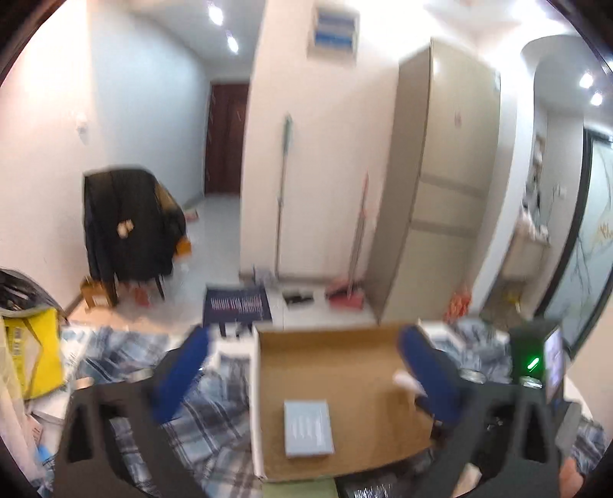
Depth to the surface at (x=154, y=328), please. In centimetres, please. 114.5 cm
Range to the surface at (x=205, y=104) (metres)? 3.078 m
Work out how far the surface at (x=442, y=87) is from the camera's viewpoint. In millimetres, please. 780 mm
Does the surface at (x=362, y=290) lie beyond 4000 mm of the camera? no
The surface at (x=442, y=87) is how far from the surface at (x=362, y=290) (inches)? 57.9 in
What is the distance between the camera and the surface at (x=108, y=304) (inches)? 45.3 in
